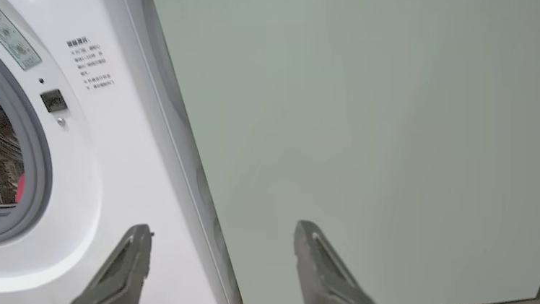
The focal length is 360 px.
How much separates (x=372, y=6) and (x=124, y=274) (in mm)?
320

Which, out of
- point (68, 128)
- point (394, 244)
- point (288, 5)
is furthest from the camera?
point (394, 244)

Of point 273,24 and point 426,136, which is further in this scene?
point 426,136

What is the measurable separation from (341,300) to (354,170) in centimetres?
34.1

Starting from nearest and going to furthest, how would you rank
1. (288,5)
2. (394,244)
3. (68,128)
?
(288,5), (68,128), (394,244)

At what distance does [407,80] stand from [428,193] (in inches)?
5.65

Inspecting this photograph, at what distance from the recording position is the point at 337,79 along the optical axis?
358mm

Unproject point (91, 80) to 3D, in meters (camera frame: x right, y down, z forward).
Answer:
(-0.174, -0.070, 0.328)

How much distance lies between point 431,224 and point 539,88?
7.18 inches

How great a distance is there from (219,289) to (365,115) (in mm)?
319

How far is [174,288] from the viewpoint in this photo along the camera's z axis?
0.48 m

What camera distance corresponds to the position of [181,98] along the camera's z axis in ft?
1.21

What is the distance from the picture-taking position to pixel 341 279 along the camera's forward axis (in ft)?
0.27

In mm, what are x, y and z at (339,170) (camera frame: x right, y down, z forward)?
(76, 22, 407)

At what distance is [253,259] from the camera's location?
46.5cm

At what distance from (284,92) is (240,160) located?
3.49 inches

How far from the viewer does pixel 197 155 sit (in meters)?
0.41

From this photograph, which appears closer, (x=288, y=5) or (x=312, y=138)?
(x=288, y=5)

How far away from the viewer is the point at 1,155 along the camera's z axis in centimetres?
68.2

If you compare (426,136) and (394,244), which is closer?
(426,136)

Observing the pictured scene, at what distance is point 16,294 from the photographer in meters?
0.48

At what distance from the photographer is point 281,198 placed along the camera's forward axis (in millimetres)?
420

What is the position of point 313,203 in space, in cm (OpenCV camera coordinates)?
(5.1, 6.1, 42.7)
